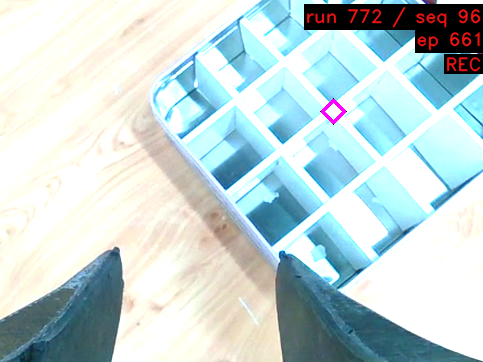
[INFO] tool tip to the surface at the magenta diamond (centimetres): 19.5
